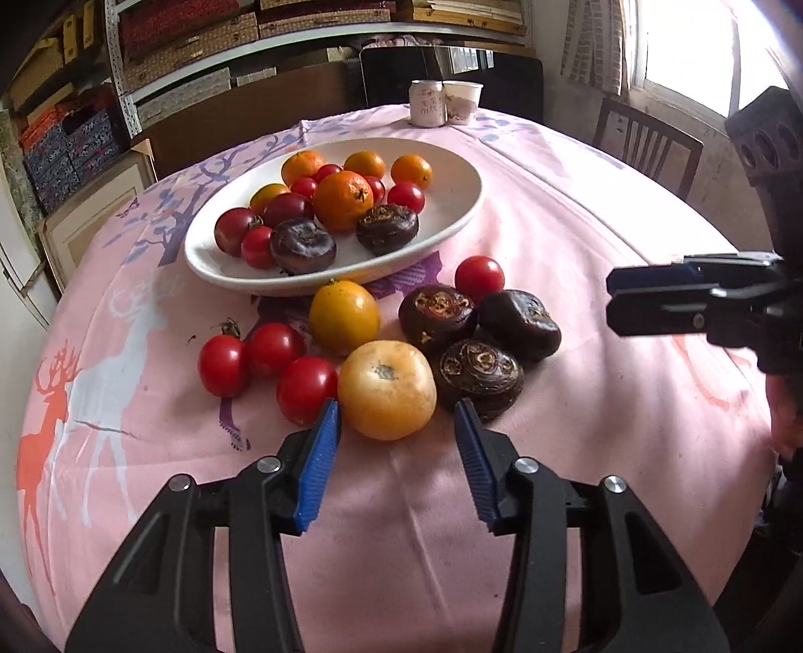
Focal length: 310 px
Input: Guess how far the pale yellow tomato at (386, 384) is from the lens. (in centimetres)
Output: Around 11.8 cm
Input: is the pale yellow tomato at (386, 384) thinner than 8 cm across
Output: Yes
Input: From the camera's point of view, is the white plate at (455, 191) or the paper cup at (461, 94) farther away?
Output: The paper cup
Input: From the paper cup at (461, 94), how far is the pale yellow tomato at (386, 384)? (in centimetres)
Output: Around 55.1 cm
